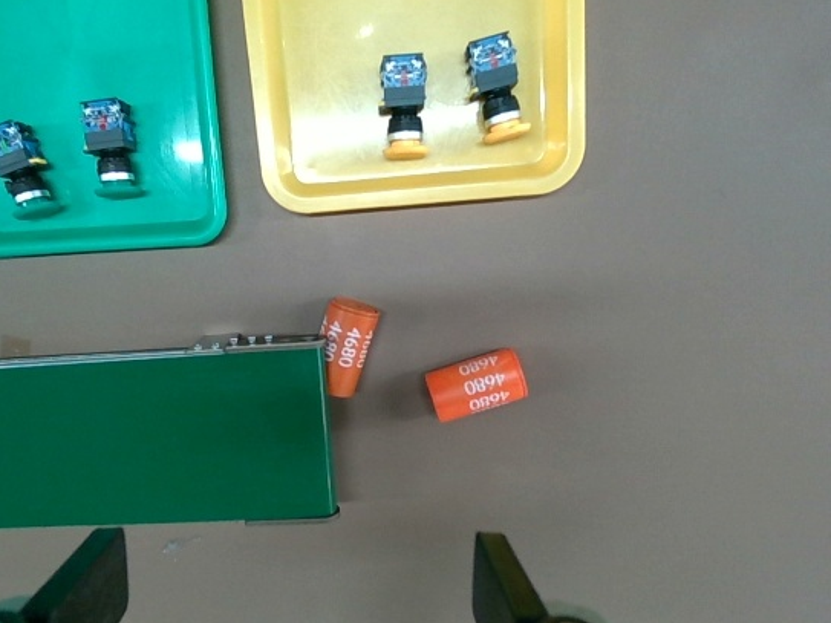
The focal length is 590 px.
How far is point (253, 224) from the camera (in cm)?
53.2
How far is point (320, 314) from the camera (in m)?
0.55
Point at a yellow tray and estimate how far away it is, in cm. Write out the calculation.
Position in the image: (322, 19)
Opposite edges: (253, 88), (583, 88)
Size in pixels = 583 − 253 = 330 px
Physical size ≈ 26.5 cm
Distance from the camera = focal length × physical size ÷ size in pixels = 590 × 26.5 ÷ 330 = 47.4 cm
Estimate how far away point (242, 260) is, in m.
0.54
